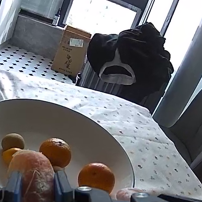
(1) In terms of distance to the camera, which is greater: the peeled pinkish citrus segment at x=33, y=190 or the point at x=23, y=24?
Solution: The point at x=23, y=24.
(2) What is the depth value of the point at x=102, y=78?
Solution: ~1.31 metres.
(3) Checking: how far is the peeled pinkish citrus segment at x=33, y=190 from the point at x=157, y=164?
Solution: ~0.34 metres.
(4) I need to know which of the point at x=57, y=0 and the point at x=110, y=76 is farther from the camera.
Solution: The point at x=57, y=0.
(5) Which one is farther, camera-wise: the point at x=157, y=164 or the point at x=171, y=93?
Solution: The point at x=171, y=93.
